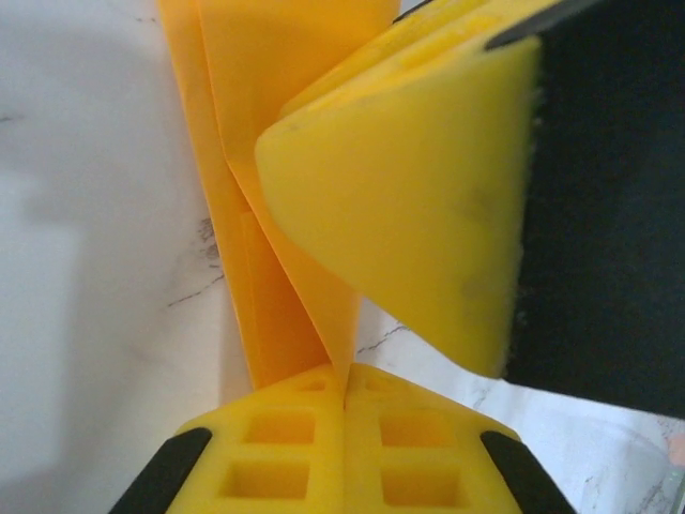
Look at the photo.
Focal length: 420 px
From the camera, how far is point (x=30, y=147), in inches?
2.4 in
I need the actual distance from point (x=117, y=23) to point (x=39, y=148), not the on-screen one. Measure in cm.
2.4 cm
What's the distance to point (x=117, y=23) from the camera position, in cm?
6.8 cm
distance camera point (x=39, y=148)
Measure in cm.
6.1 cm
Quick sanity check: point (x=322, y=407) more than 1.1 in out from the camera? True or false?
True
